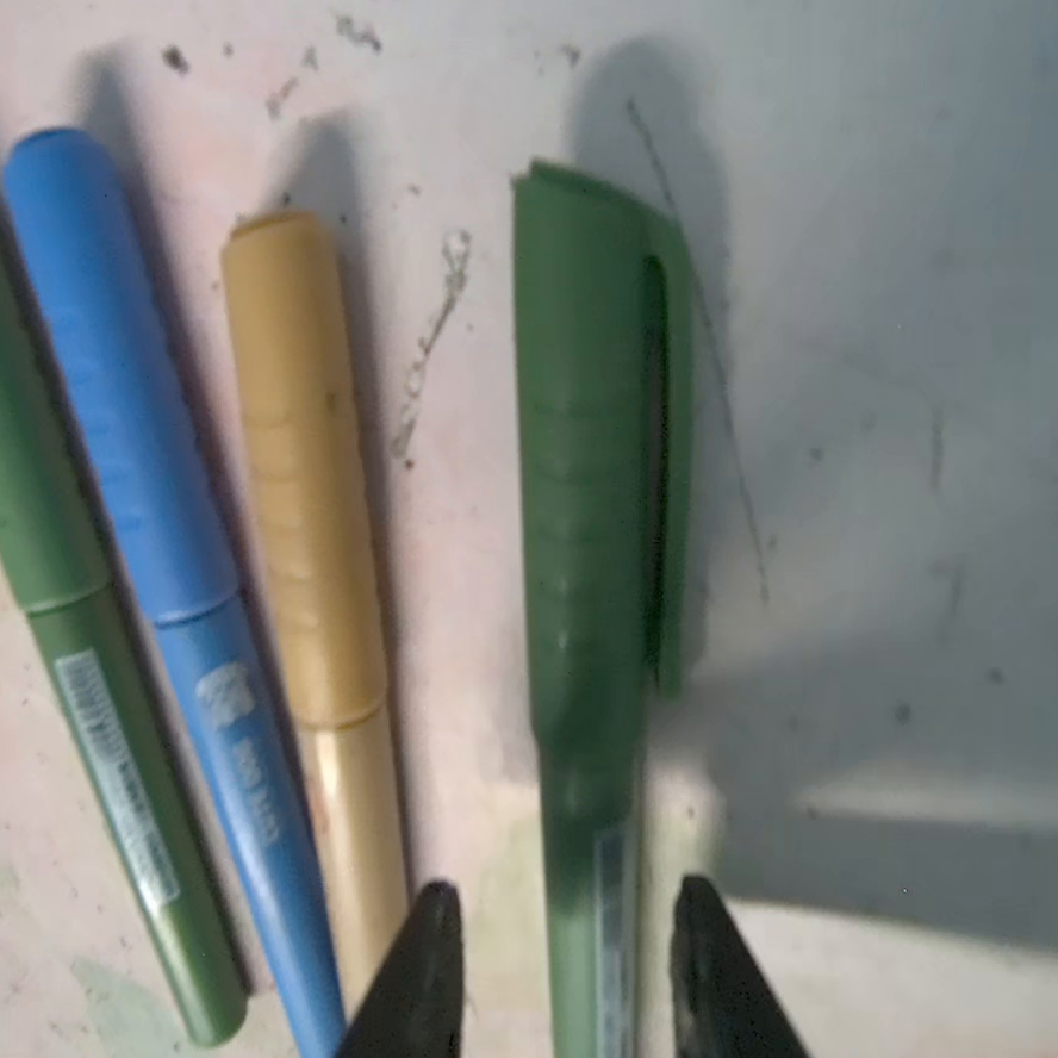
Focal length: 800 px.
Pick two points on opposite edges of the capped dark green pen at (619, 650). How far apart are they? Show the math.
Real size ≈ 1.7 cm
Edges: (526, 653), (681, 649)
Apparent size = √((681 - 526)² + (653 - 649)²) = 155 px
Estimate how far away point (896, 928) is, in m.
0.092
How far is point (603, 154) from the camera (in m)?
0.081
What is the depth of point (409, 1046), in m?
0.069
